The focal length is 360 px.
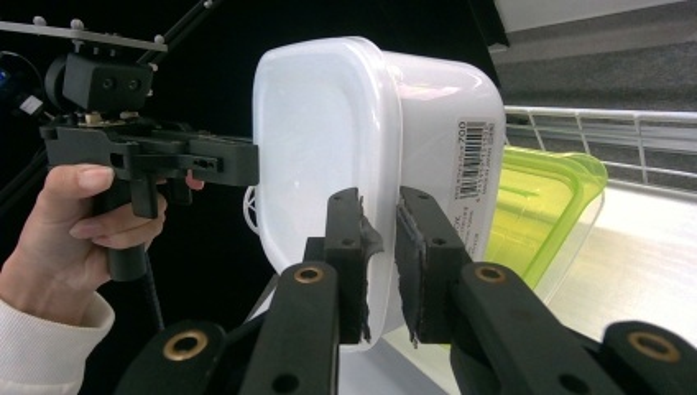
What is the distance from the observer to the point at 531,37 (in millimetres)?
1677

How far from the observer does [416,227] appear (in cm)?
8.5

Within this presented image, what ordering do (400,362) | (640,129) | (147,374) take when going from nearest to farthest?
(147,374) → (640,129) → (400,362)

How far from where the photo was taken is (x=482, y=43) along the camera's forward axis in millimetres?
1315

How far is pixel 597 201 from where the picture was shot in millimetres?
202

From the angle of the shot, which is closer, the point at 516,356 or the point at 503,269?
the point at 516,356

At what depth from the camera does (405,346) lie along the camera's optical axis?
43.2cm

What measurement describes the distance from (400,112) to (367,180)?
23 mm

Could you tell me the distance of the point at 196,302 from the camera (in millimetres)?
1133

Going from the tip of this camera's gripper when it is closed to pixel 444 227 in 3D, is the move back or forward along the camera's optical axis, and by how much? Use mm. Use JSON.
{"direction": "back", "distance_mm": 29}

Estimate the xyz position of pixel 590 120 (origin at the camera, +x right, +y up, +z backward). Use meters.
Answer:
(0.128, 0.040, -0.186)

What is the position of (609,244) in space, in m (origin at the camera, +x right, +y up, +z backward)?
(0.137, -0.025, -0.187)

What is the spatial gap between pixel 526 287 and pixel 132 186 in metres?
0.21

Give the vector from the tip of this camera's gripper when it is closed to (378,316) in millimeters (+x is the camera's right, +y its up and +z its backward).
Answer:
(1, -33, -5)

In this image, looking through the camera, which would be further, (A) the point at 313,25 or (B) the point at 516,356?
(A) the point at 313,25

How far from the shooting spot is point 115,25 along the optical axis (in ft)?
3.02

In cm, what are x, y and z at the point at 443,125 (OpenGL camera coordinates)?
(3.5, 2.6, -13.0)

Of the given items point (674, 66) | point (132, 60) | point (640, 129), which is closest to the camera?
point (640, 129)

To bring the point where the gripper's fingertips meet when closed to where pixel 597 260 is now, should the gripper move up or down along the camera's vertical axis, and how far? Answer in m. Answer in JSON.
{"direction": "down", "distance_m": 0.027}

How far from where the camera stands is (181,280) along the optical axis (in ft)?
3.56

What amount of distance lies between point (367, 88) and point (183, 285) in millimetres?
1147

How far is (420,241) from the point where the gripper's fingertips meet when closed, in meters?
0.03

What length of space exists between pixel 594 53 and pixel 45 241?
5.770 feet

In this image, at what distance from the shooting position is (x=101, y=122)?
0.21 meters

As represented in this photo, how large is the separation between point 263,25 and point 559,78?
1.17m

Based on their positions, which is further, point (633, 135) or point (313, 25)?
point (313, 25)

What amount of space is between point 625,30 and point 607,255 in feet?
5.46
